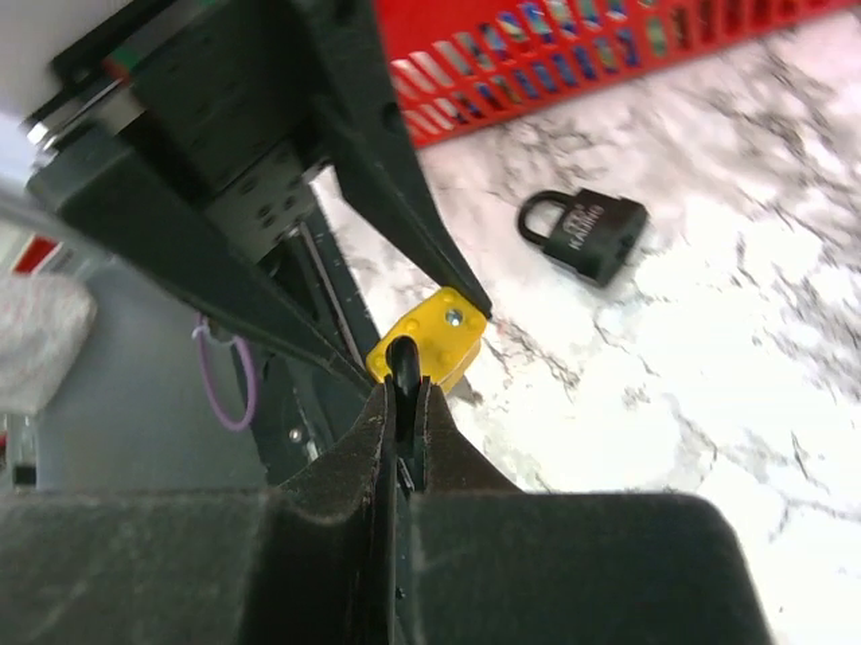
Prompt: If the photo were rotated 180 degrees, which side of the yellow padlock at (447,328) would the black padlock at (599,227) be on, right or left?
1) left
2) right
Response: 1

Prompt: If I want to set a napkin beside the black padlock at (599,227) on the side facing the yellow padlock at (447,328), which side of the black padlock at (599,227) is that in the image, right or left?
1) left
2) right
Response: 1

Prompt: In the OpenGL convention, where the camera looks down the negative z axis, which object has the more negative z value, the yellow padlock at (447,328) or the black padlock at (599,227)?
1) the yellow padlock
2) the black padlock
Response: 2

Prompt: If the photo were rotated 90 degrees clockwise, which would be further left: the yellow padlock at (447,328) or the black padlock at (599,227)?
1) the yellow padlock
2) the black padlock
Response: 1

